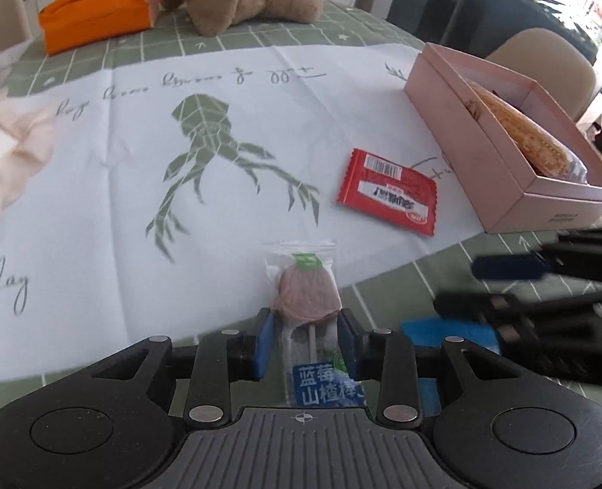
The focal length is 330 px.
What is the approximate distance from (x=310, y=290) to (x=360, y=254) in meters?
0.065

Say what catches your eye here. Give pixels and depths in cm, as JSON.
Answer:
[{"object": "wrapped lollipop", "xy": [307, 295], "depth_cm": 14.7}, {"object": "pink box", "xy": [499, 159], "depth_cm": 20.9}, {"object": "red packet", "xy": [387, 190], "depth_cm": 22.8}]

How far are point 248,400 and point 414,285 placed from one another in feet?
0.393

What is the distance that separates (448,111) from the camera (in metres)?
0.260

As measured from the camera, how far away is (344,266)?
0.195 meters

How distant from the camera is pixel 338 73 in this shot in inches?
12.63

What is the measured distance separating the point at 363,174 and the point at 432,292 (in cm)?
9.6

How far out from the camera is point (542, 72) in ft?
2.344

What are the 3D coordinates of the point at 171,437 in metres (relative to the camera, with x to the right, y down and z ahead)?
(-0.025, 0.037, 0.052)

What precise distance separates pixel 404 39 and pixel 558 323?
1.599 ft

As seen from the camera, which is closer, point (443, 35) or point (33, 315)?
point (33, 315)

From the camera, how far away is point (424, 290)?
0.642ft

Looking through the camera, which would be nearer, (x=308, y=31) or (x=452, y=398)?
(x=452, y=398)

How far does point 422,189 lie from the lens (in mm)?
235

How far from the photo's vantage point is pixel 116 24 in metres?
0.295

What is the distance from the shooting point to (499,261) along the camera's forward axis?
0.181 m

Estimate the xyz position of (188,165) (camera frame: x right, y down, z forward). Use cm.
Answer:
(-7.8, -5.5, 21.6)

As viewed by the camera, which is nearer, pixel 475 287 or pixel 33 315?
pixel 33 315
